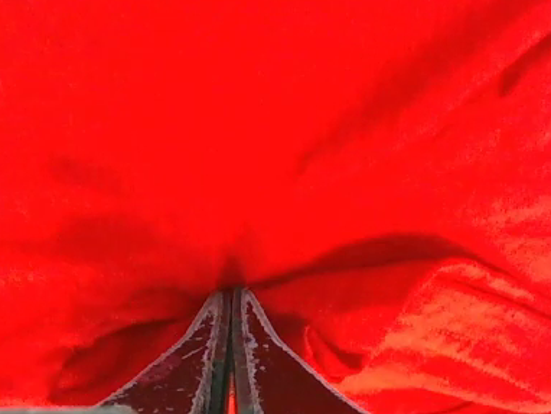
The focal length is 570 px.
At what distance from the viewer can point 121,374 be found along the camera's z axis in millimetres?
147

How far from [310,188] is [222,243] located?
0.082 feet

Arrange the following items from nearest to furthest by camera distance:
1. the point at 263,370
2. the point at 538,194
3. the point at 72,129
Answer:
the point at 263,370 → the point at 72,129 → the point at 538,194

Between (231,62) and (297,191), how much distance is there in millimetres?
34

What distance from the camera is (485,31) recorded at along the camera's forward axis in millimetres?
114

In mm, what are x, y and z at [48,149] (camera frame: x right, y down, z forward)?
(-46, -12, 113)

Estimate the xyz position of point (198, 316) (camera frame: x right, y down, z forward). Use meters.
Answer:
(-0.016, 0.023, 0.119)

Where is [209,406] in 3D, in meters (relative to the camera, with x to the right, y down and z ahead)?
(-0.009, 0.027, 0.076)

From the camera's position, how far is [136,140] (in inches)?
4.58

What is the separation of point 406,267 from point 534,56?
2.20 inches

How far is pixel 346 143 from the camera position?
0.404ft

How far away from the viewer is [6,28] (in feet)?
0.320

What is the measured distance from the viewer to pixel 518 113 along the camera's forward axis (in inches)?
4.93

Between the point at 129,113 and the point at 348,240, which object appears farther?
the point at 348,240

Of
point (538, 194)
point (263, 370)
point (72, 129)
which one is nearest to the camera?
point (263, 370)

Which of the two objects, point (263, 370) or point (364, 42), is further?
point (364, 42)

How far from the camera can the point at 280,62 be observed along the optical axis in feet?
0.368

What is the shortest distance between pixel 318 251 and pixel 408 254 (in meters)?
0.023

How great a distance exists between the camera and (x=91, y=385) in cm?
14.9

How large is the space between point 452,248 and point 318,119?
0.052 metres

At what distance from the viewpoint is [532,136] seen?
0.423 ft

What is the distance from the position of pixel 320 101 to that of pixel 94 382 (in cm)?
9.6

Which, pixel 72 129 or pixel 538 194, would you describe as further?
pixel 538 194
